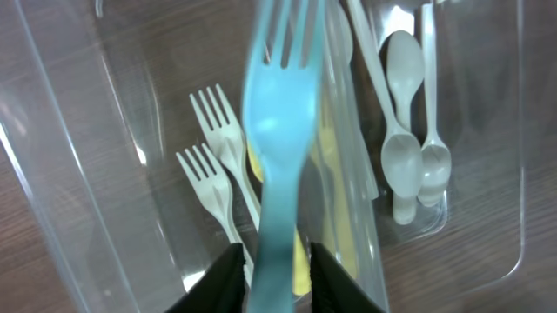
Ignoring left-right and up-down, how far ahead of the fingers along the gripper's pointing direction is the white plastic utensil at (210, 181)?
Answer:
That'd be 12.0 cm.
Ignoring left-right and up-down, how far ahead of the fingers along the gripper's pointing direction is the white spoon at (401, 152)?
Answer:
That'd be 14.7 cm.
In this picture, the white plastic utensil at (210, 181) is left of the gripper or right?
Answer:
That's left.
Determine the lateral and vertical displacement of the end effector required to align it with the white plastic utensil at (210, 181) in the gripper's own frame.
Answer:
Shift 5.3 cm left and 4.2 cm down.
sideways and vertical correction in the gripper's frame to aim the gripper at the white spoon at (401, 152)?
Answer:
Move 10.5 cm right and 3.0 cm down.
